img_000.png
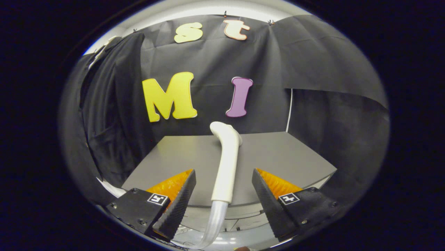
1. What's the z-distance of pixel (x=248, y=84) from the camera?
686mm
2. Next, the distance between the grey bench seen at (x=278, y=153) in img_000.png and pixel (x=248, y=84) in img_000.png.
569mm
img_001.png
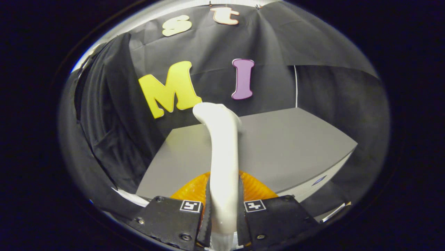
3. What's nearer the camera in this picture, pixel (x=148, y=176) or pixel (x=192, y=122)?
pixel (x=148, y=176)
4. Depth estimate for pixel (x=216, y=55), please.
519mm
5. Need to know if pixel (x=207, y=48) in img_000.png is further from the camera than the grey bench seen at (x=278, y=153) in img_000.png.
yes
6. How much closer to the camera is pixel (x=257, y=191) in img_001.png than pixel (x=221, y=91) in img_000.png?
571mm
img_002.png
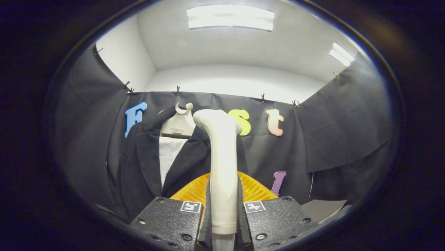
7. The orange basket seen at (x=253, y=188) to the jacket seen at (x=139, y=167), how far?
312mm
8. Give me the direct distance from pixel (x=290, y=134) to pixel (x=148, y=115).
1271mm
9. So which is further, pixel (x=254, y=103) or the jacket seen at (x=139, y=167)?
pixel (x=254, y=103)
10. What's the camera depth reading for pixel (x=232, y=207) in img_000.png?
132mm
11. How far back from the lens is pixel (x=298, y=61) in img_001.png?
413mm
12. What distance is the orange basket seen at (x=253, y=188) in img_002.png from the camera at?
88mm
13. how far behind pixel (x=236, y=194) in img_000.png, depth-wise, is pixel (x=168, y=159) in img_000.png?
109mm
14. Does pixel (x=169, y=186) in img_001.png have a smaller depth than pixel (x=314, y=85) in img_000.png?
yes
